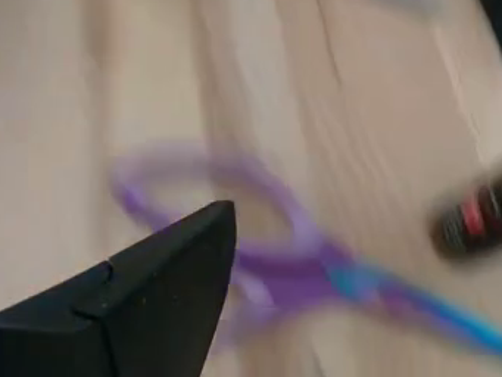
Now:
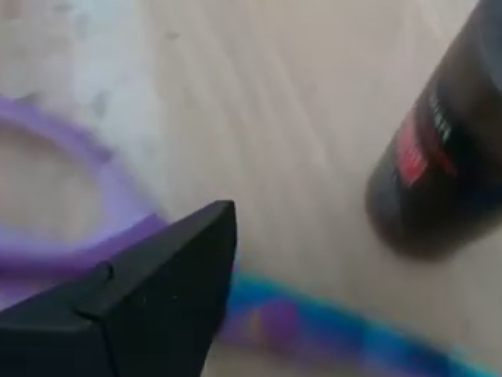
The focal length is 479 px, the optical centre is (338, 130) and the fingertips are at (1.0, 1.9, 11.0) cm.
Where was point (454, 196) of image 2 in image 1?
[493, 235]
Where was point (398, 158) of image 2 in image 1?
[462, 211]
